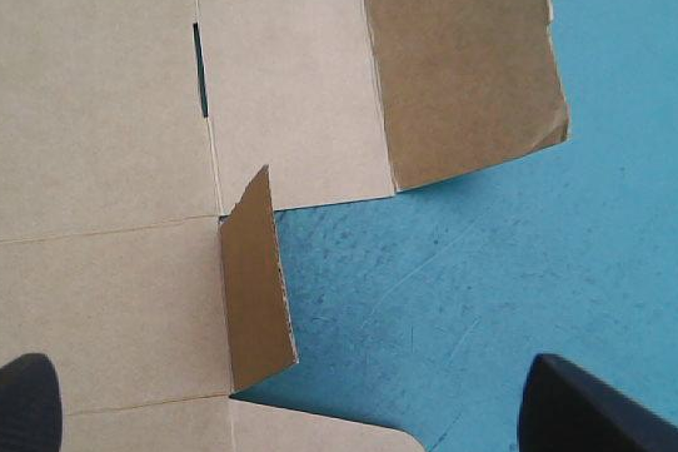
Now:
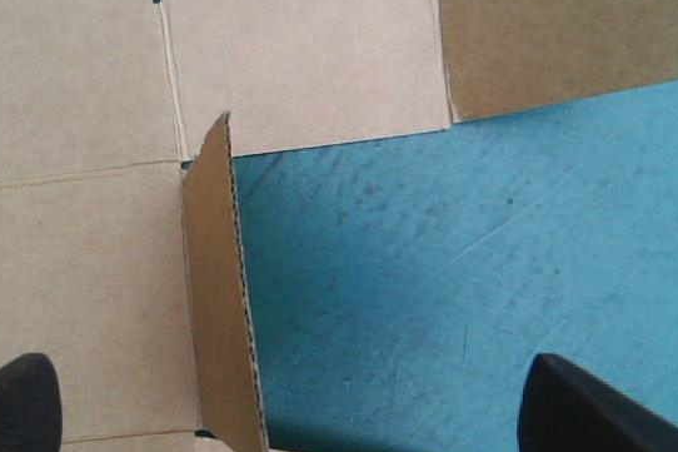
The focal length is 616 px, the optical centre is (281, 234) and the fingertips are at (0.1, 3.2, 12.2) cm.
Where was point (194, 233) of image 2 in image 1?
[232, 255]
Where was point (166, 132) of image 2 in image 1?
[209, 197]
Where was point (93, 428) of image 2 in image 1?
[156, 396]
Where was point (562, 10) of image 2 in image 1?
[455, 122]
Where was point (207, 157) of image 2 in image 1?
[247, 199]
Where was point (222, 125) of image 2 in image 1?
[263, 175]
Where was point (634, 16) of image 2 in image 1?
[495, 123]
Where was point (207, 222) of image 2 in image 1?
[245, 239]
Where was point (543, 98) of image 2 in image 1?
[449, 173]
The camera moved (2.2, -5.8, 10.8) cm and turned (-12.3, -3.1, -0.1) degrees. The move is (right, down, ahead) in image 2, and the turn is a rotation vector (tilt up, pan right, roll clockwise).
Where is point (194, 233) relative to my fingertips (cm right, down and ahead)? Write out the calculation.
Same point in image 1: (232, 255)
Lens distortion: small
Without the rotation = (232, 255) rotated by (12.3, 3.1, 0.1) degrees = (265, 122)
Shift in y = 122 - 233 = -111 px
Pixels from centre = 122 - 234 = -112 px
Depth = (focal length × move down - pixels from centre × move ahead) / shift = (616 × (-5.8) - (-112) × 10.8) / (-111) = (-3572.8 - (-1209.6)) / (-111) = -2363.2 / (-111) = 21.3 cm
Right of the camera = (x - centre x) × depth / focal length = (194 - 281) × 21.3 / 616 = -3.0 cm
Down from the camera = (y - centre y) × depth / focal length = (233 - 234) × 21.3 / 616 = 0.0 cm
From the fingertips = (right, down, depth) - fingertips = (-3.0, 0.0, 21.3) - (0.1, 3.2, 12.2) = (-3.1, -3.2, 9.1) cm
Between the fingers? no
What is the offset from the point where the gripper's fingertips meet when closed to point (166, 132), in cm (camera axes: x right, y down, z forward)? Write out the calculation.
Same point in image 1: (209, 197)
Lens distortion: small
Without the rotation = (209, 197) rotated by (12.3, 3.1, 0.1) degrees = (241, 61)
Shift in x = 241 - 166 = 75 px
Pixels from centre = 241 - 281 = -40 px
Depth = (focal length × move right - pixels from centre × move ahead) / shift = (616 × 2.2 - (-40) × 10.8) / 75 = (1355.2 - (-432)) / 75 = 1787.2 / 75 = 23.8 cm
Right of the camera = (x - centre x) × depth / focal length = (166 - 281) × 23.8 / 616 = -4.4 cm
Down from the camera = (y - centre y) × depth / focal length = (132 - 234) × 23.8 / 616 = -3.9 cm
From the fingertips = (right, down, depth) - fingertips = (-4.4, -3.9, 23.8) - (0.1, 3.2, 12.2) = (-4.5, -7.1, 11.6) cm
Between the fingers? no
